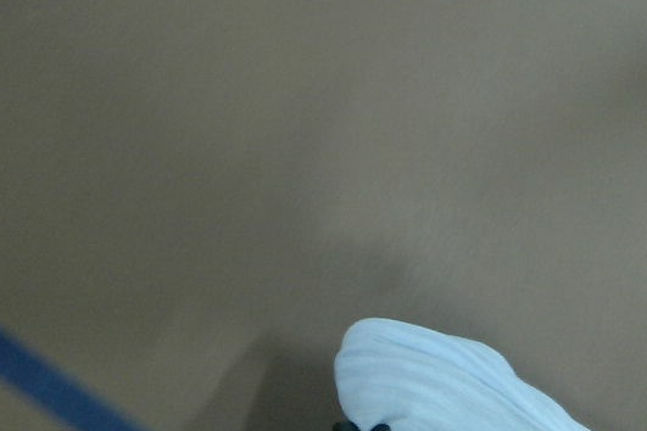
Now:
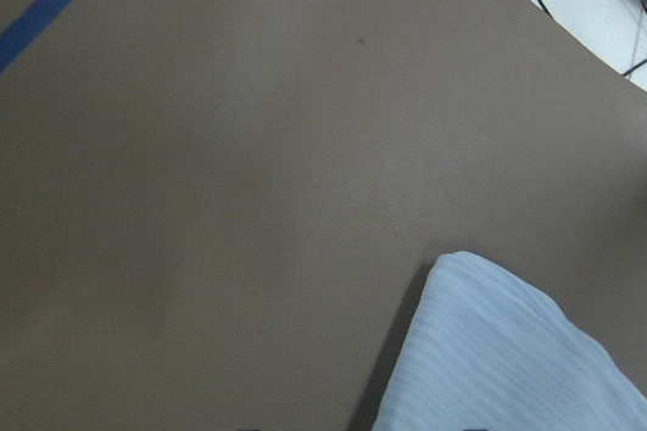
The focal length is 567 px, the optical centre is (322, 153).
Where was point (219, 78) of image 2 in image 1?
out of view
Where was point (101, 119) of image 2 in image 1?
out of view
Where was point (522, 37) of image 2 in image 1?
out of view
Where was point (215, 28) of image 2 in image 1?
out of view
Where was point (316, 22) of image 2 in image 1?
out of view
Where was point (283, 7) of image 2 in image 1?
out of view
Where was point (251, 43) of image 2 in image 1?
out of view
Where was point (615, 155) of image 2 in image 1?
out of view
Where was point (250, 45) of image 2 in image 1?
out of view
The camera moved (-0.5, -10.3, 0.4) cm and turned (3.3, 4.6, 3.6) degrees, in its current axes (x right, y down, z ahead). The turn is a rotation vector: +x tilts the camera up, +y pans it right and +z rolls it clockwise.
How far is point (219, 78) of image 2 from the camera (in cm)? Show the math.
In image 1: out of view, so can't triangulate
Depth ≈ 25.1 cm
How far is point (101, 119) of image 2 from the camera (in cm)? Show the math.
In image 1: out of view, so can't triangulate
Depth ≈ 22.2 cm
